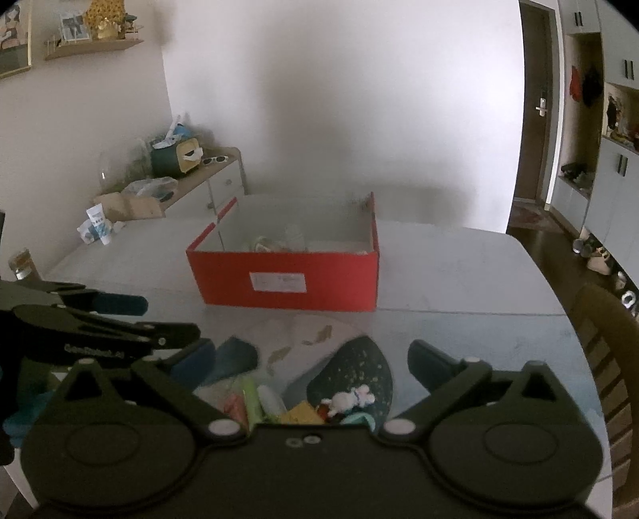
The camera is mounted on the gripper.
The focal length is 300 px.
(1) camera to pixel column 227, row 238 distance pls
Use centimeters. Roughly is fine. Tell me briefly.
Solution: 53 cm from the camera.
(2) If I'm looking through this camera, how far away is pixel column 447, row 167 (centimeters)? Roughly is fine. Tell me briefly.
Solution: I'd say 111 cm.
(3) farther from camera: pixel column 521, row 60 or pixel column 179, row 130? Tell me briefly.
Solution: Pixel column 179, row 130 is more distant.
(4) pixel column 449, row 254 or pixel column 346, row 413 nearer to camera
Tell me briefly.
Solution: Pixel column 346, row 413 is closer.
(5) For this image, determine the depth of pixel column 446, row 132. Use centimeters. Roughly is fine. Tell me briefly.
Solution: 102 cm or so.
(6) Work out how far pixel column 449, row 254 is from pixel column 521, row 60. Use centimeters. Roughly is fine. Tell me briefly.
Solution: About 102 cm apart.
